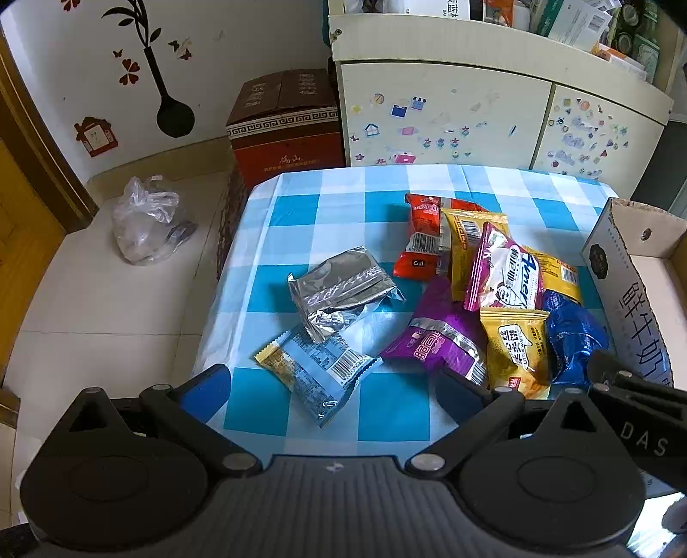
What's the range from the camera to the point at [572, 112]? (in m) From the lens, the point at [572, 112] is about 0.284 m away.
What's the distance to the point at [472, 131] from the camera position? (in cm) The point at [472, 131] lies at roughly 34.3 cm from the camera.
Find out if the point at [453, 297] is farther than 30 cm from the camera No
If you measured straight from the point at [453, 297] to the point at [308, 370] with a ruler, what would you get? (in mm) Measured point to point, the point at [453, 297] and the point at [308, 370] are 124 mm apart.
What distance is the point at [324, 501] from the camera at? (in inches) In this image, the depth of the point at [324, 501] is roughly 2.0 in.
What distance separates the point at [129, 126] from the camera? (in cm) The point at [129, 126] is at a depth of 75.7 cm.
